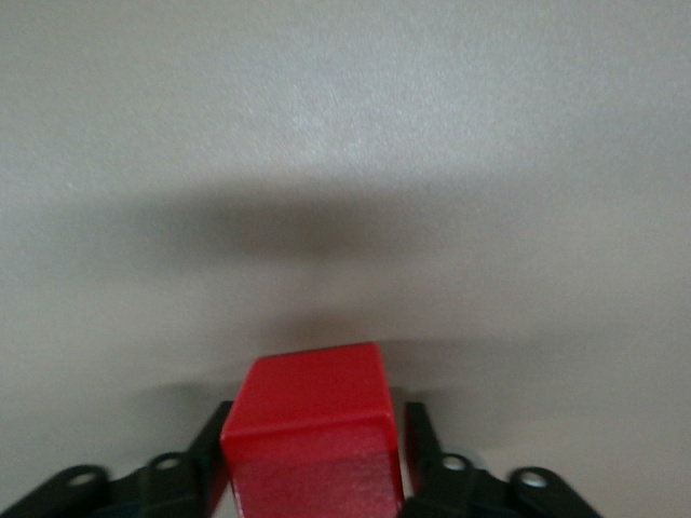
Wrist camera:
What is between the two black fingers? A red block
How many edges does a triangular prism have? A triangular prism has nine edges.
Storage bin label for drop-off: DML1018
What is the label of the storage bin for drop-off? The storage bin label for drop-off is DML1018.
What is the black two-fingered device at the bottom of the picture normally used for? Gripping and holding objects
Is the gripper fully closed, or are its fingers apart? Partly open, fingers apart
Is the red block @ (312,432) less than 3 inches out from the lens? No
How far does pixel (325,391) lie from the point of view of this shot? Approximately 5 inches
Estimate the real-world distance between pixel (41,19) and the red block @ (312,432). Approximately 6 inches
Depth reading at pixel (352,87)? Approximately 6 inches
